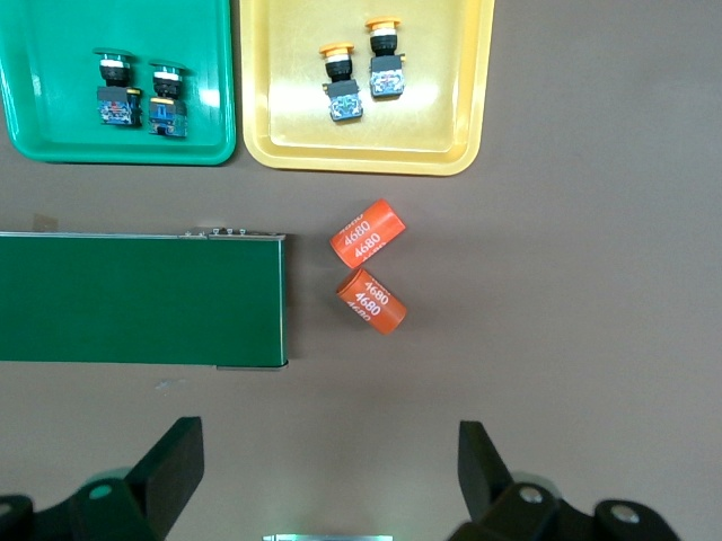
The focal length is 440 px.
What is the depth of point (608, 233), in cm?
54.5
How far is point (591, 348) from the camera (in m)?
0.58
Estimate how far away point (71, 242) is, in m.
0.47
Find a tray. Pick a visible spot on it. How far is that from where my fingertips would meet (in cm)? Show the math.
Where the fingertips would meet: pixel (335, 431), depth ≈ 16.4 cm
Tray: pixel (424, 132), depth ≈ 51.1 cm
Forward = object depth − fingertip depth = 51.1 − 16.4 = 34.7 cm
Right of the fingertips ≈ 8.2 cm
Down from the fingertips ≈ -22.4 cm
Distance = √(forward² + right² + down²) = √(34.7² + 8.2² + (-22.4)²) = 42.1 cm
